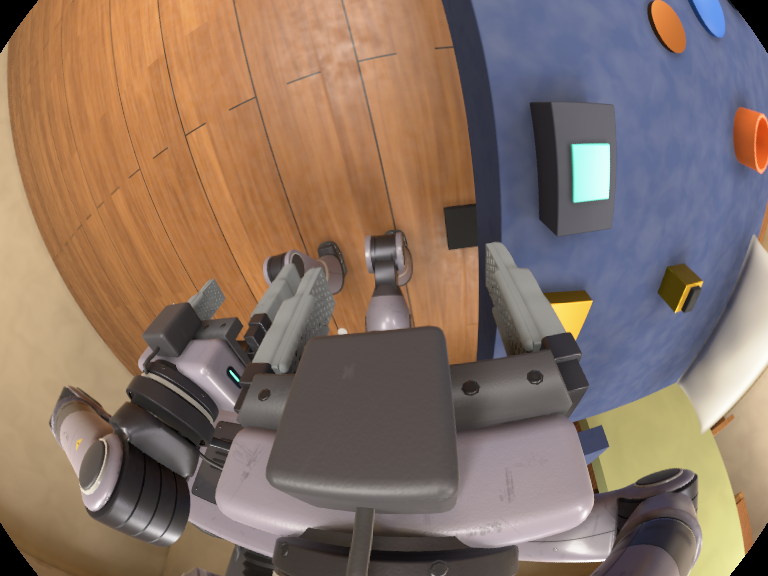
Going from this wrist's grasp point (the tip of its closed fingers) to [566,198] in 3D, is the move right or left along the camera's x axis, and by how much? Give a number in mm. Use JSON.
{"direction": "right", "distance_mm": 170}

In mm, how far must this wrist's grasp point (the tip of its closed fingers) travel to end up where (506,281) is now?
63

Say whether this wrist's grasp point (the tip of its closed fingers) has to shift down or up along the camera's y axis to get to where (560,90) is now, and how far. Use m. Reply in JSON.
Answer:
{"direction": "up", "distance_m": 0.204}

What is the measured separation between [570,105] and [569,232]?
0.132m

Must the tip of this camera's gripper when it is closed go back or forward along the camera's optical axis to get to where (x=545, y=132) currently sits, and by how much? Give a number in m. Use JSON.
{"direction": "forward", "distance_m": 0.043}

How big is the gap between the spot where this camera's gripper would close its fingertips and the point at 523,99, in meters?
0.234

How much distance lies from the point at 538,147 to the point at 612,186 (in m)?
0.092

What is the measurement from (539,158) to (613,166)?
85mm

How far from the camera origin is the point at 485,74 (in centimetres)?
20.4

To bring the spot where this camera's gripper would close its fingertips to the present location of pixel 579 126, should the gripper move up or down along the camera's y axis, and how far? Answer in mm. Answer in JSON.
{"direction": "up", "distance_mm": 143}

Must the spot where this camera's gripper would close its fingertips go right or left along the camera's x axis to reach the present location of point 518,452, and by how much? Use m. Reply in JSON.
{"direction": "right", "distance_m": 0.017}

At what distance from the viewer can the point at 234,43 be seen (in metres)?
0.646

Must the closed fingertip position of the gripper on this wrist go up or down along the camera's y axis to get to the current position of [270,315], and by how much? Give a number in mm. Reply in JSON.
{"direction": "down", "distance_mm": 27}

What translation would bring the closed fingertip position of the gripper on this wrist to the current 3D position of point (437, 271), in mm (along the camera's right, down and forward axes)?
(232, -68, 1066)

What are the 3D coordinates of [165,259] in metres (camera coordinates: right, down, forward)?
(-1.346, -0.176, 1.286)

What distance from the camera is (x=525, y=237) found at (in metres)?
0.300

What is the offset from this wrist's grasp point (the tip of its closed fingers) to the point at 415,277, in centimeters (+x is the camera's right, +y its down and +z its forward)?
(13.4, -4.1, 109.4)

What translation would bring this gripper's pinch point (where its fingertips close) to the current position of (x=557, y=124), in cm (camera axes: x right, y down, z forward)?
(14.4, -14.0, 2.1)

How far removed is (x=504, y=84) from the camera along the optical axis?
201mm

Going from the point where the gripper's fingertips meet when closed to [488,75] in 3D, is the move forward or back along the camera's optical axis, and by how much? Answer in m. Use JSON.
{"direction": "forward", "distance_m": 0.041}
